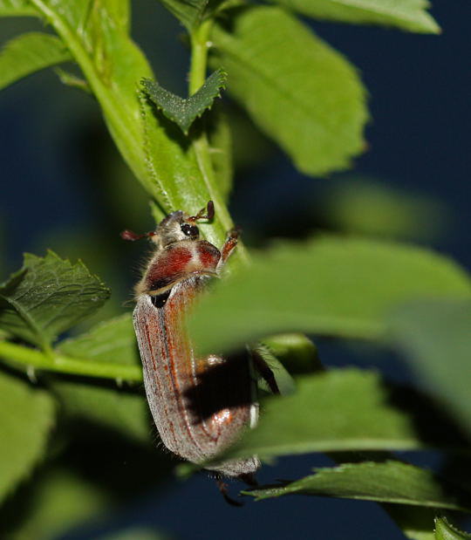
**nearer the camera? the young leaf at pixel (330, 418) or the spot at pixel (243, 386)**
The young leaf at pixel (330, 418).

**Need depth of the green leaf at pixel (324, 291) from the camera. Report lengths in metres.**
That's 0.085 metres.

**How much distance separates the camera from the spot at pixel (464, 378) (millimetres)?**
Estimated at 79 millimetres.

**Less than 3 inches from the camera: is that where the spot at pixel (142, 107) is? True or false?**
False

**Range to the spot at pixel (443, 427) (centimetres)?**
9.6 centimetres.

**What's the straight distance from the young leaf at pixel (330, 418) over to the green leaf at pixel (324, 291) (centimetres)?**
My estimate is 1.6 centimetres.

